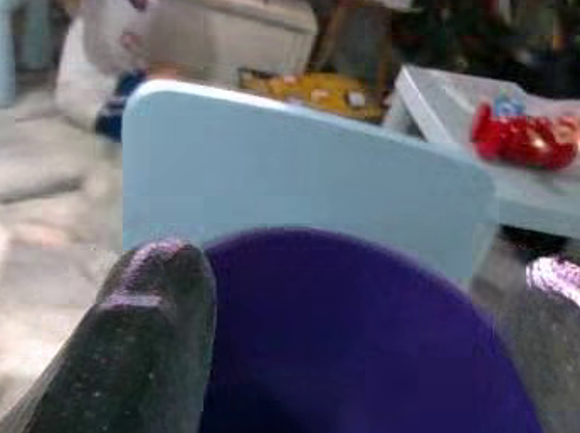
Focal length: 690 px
I'd like to know how much farther the spot at 115,274 is than the spot at 4,428 from where the camera is. Roughly is fine. Reply in plain English. Answer: The spot at 115,274 sits 22 millimeters further back.
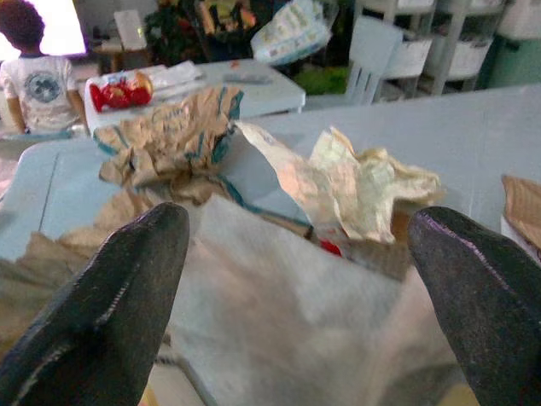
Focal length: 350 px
I'd like to know how much farther the spot at 201,153 is than the spot at 292,358 from where the camera is. Roughly is fine. Reply in plain English. Answer: The spot at 201,153 sits 110 millimeters further back.
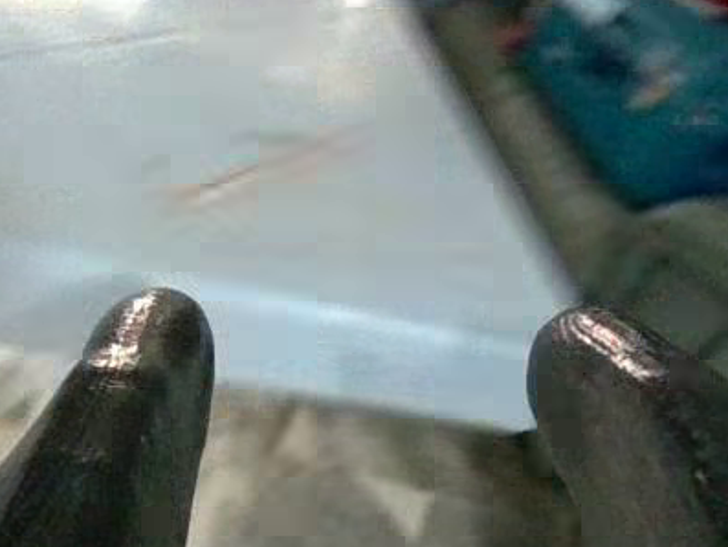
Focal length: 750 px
I'd like to know how much farther the spot at 274,263 is than the spot at 105,410 from where the camera is. Roughly is fine. Reply in plain English. Answer: The spot at 274,263 sits 198 millimeters further back.
